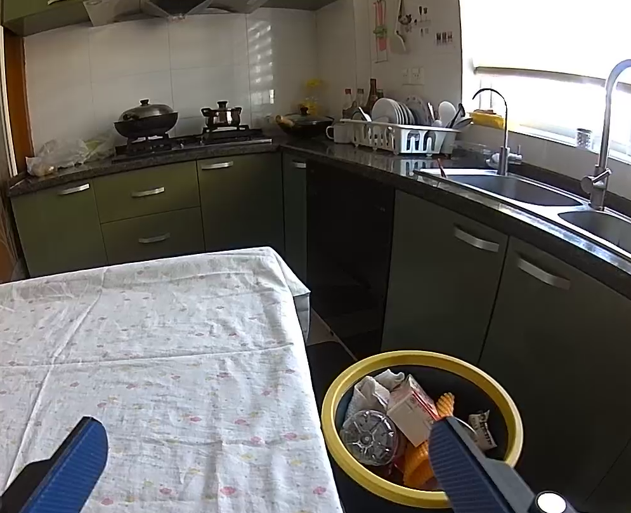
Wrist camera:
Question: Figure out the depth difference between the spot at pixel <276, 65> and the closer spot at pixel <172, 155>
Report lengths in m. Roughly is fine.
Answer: Around 0.5 metres.

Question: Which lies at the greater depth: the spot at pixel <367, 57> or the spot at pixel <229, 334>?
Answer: The spot at pixel <367, 57>.

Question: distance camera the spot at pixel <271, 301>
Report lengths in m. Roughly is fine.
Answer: Around 0.5 metres.

